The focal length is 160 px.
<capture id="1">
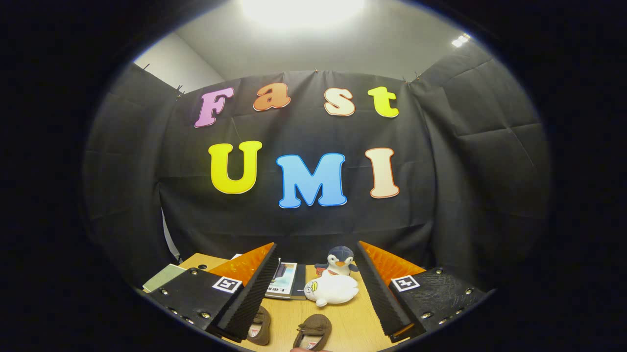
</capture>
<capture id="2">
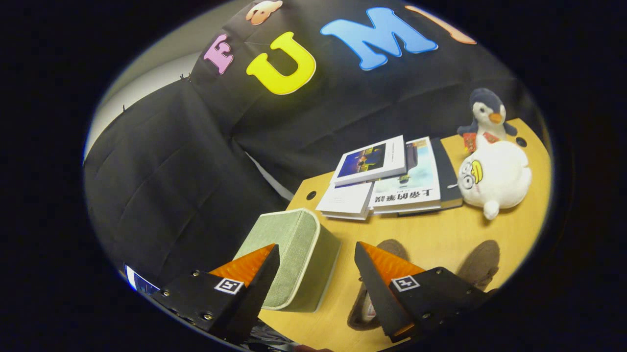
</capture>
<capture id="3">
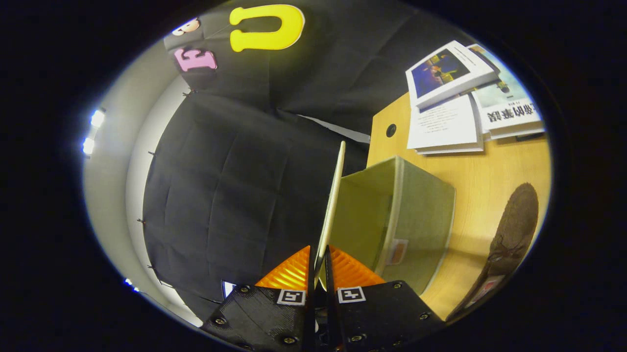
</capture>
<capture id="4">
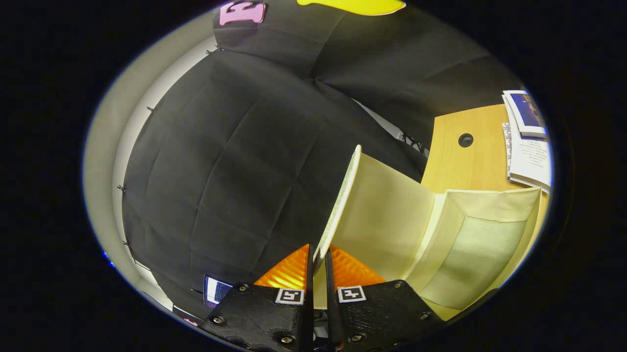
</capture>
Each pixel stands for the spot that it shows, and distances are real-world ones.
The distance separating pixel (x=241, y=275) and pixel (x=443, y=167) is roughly 111 centimetres.
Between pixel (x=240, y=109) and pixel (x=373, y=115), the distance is 71 centimetres.
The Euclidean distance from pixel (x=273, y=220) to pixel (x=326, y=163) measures 41 centimetres.
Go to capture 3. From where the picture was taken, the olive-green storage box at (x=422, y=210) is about 19 centimetres away.
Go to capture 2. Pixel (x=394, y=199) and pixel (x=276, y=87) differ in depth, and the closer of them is pixel (x=394, y=199).
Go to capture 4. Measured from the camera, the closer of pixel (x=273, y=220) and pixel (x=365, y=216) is pixel (x=365, y=216).
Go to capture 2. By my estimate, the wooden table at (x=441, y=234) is 25 centimetres from the camera.
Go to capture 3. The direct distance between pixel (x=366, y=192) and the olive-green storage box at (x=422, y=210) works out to 19 centimetres.
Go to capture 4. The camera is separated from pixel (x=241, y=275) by 70 centimetres.
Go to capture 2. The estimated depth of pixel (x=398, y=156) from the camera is 39 centimetres.
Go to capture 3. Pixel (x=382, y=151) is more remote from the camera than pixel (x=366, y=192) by 19 centimetres.
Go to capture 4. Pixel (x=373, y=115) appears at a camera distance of 78 centimetres.
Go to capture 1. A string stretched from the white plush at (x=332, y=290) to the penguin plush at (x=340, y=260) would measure 13 centimetres.
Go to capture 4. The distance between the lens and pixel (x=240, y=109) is 65 centimetres.
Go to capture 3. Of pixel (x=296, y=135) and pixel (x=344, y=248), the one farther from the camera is pixel (x=296, y=135).
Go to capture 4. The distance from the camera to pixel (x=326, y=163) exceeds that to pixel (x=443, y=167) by 35 centimetres.
